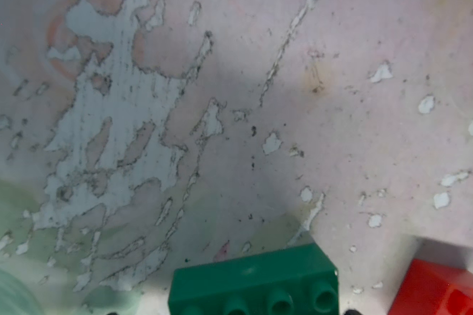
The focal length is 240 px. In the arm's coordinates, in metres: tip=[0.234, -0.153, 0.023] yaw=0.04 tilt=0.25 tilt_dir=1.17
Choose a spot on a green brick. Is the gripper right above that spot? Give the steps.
Green brick: pixel (254, 300)
Going straight down, the gripper lands at: (231, 314)
Error right in the picture ≈ 0.007 m
Error up in the picture ≈ 0.012 m
Picture right, in the arm's axes = (cos(yaw), sin(yaw)) = (cos(0.04), sin(0.04)) = (0.999, 0.040)
Picture up, in the arm's axes = (-sin(yaw), cos(yaw)) = (-0.040, 0.999)
Move = error right × picture right + error up × picture up = 0.007 × (0.999, 0.040) + 0.012 × (-0.040, 0.999) = (0.007, 0.012) m
New position = tip + move = (0.234, -0.153) + (0.007, 0.012) = (0.241, -0.141) m
Distance to move = √(0.007² + 0.012²) = 0.014 m
Lined up (within 0.02 m)? 0.014 < 0.02, so yes
